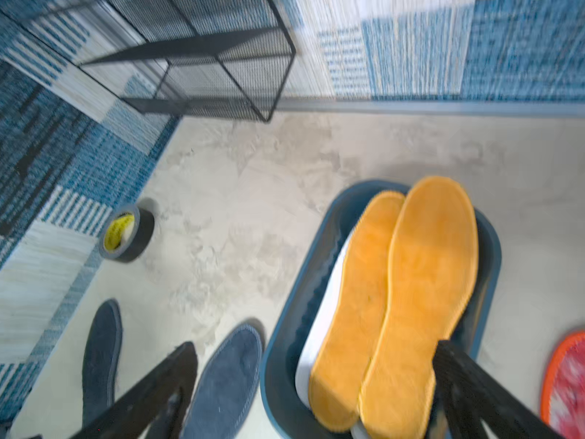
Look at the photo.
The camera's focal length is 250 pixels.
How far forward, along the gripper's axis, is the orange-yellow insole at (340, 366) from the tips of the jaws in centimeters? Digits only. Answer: 10.5
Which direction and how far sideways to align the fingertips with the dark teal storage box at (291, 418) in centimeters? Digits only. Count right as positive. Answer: -2.4
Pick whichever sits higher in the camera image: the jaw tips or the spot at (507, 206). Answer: the spot at (507, 206)
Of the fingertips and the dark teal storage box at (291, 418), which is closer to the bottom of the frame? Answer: the dark teal storage box at (291, 418)
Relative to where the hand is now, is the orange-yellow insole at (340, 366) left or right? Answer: right
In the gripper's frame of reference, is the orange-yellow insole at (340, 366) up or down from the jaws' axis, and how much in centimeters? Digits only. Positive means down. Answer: 15.9
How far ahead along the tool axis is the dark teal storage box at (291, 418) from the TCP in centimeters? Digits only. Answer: 6.8
